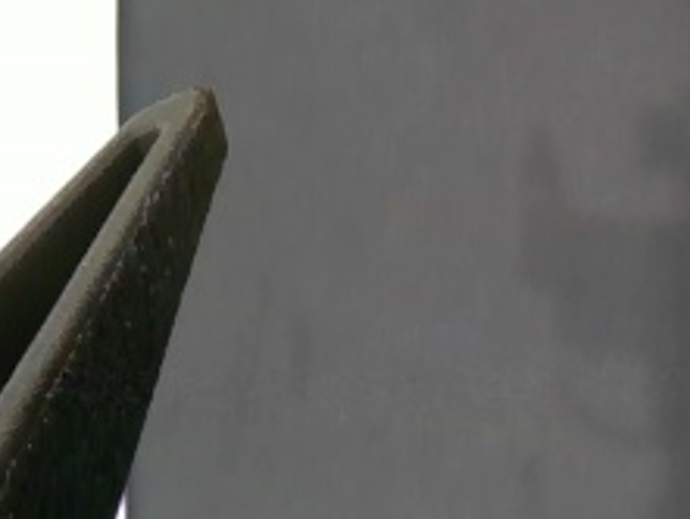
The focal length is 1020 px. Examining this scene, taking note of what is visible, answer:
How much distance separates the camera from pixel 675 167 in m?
0.35

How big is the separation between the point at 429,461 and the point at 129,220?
320 millimetres

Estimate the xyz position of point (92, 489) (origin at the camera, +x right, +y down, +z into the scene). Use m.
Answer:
(-0.021, 0.020, 0.095)

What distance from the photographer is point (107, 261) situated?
97 mm

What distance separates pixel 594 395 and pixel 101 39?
0.24 meters

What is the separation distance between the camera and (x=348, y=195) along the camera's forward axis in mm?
397

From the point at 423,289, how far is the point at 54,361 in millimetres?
310

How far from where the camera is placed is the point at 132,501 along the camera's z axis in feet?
1.52

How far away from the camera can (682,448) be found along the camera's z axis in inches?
14.40

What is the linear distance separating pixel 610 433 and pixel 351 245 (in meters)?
0.12

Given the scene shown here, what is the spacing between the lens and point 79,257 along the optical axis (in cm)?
10.2

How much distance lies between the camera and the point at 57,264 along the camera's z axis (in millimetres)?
101

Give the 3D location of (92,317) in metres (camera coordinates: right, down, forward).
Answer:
(-0.021, 0.005, 0.092)

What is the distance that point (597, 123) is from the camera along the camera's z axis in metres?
0.35

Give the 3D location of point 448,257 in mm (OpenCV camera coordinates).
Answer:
(40, -1, 387)

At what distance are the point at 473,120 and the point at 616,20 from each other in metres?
0.07

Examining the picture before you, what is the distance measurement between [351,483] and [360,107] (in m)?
0.15

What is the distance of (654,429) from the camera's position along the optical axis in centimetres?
36.9
